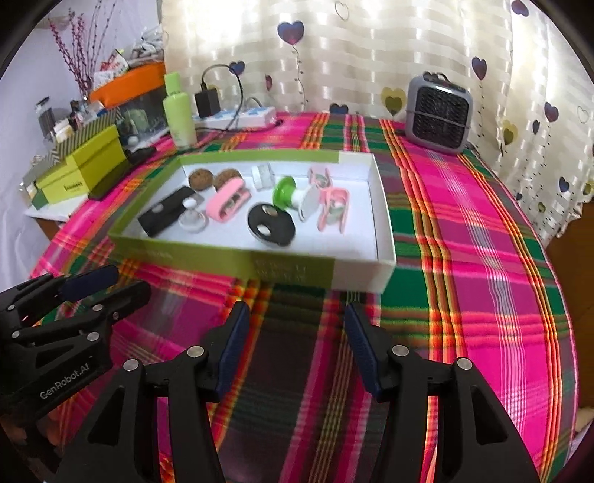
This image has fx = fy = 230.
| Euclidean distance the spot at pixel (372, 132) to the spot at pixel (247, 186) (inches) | 10.6 |
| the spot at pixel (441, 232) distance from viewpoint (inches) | 7.3 |
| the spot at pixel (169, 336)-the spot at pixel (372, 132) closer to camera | spot at pixel (169, 336) |
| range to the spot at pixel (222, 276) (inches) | 6.5 |
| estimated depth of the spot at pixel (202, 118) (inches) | 16.5 |
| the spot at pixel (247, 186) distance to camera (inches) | 9.6 |
